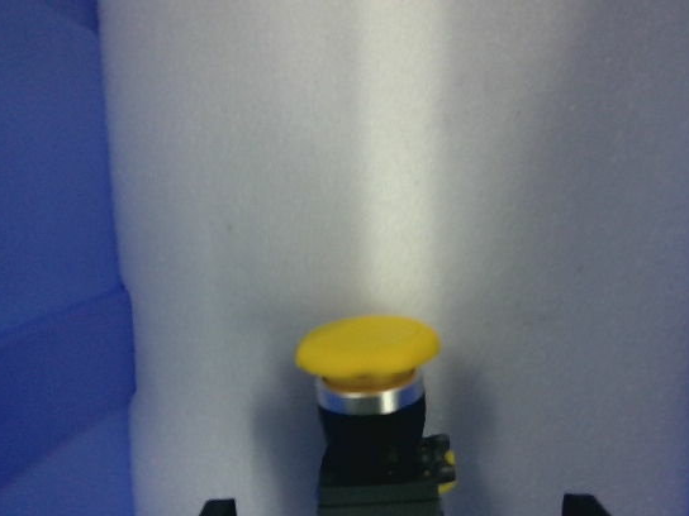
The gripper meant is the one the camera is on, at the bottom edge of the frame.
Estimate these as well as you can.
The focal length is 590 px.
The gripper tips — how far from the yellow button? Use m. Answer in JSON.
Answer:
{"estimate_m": 0.05}
